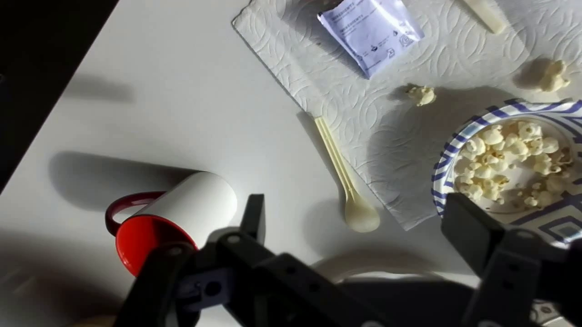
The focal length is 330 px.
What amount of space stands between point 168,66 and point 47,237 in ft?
1.158

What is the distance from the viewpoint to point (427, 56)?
0.295 m

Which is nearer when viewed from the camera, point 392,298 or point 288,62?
point 392,298

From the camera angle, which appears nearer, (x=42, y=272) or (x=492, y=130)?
(x=492, y=130)

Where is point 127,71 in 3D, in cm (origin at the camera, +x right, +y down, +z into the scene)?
(-18.0, -10.3, 36.6)

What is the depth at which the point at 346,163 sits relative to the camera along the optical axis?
35.4cm

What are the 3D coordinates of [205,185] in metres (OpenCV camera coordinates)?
(-0.095, 0.023, 0.368)

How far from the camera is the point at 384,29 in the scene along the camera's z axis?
0.281 metres

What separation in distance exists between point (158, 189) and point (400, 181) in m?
0.294

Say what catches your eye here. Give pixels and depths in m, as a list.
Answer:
- pale yellow plastic spoon (338, 168): 0.354 m
- red-lined white mug (204, 205): 0.346 m

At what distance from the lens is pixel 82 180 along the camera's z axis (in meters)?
0.445

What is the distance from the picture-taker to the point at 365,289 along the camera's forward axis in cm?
9.2

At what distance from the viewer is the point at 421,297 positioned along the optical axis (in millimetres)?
89

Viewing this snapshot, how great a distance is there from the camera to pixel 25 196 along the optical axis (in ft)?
1.576

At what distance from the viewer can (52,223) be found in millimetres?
490

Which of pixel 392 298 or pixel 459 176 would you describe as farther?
pixel 459 176

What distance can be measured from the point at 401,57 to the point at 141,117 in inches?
11.40

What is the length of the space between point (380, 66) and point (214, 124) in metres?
0.185
